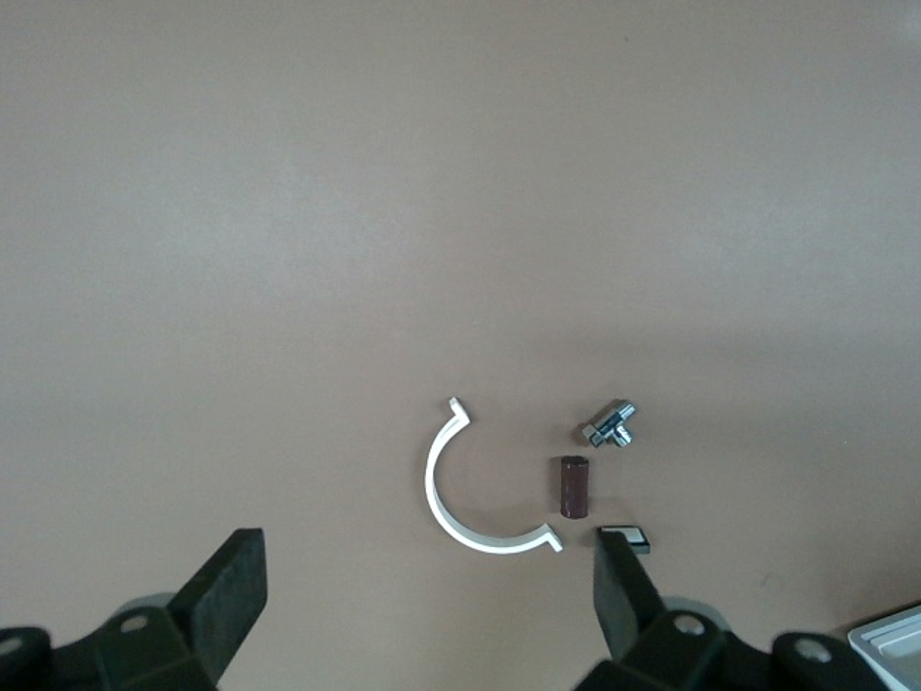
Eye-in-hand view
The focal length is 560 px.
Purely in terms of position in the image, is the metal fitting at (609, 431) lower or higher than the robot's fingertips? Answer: Higher.
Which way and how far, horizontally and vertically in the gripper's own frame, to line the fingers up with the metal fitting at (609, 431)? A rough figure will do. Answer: Right by 16 cm / down by 6 cm.
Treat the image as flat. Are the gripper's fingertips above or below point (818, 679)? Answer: Above.
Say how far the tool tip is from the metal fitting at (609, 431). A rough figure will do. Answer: Around 45 cm.
